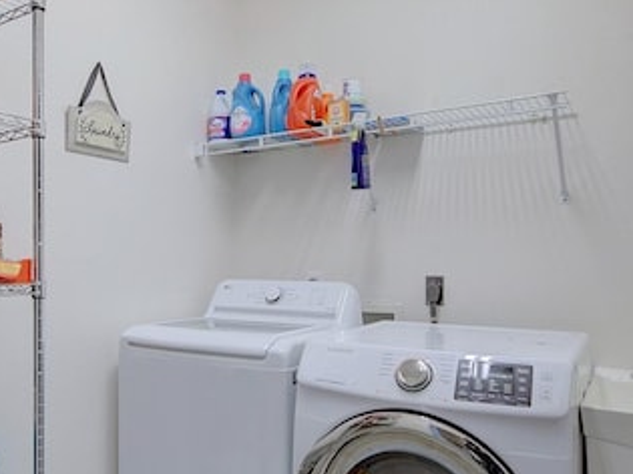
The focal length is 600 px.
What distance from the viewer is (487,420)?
1428 mm

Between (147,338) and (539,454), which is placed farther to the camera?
(147,338)

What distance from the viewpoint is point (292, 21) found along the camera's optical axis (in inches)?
106

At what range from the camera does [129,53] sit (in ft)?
7.06

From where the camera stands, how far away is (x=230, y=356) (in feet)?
5.64

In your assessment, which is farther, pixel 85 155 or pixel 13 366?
pixel 85 155

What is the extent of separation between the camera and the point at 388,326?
6.97 feet

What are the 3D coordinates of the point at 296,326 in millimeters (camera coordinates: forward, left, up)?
(2142, 83, -322)

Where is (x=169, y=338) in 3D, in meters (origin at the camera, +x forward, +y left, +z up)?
(1.83, 0.47, -0.32)

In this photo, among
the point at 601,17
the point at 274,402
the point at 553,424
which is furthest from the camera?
the point at 601,17

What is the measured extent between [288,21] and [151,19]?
0.67 meters

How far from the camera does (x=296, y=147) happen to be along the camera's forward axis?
8.55 ft

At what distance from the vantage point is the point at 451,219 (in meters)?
2.33

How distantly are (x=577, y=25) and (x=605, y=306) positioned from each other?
3.03 feet

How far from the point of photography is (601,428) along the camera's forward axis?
1.55 metres

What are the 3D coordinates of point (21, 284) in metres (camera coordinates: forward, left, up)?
(1.24, 0.66, -0.11)

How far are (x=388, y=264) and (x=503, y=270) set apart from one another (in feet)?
1.34

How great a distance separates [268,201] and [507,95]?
102cm

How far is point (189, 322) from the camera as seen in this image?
2.22 meters

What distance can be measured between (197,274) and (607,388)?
1.50 meters

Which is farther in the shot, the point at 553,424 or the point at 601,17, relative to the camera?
the point at 601,17

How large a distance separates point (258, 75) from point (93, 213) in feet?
3.78

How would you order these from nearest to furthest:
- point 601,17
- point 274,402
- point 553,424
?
point 553,424, point 274,402, point 601,17
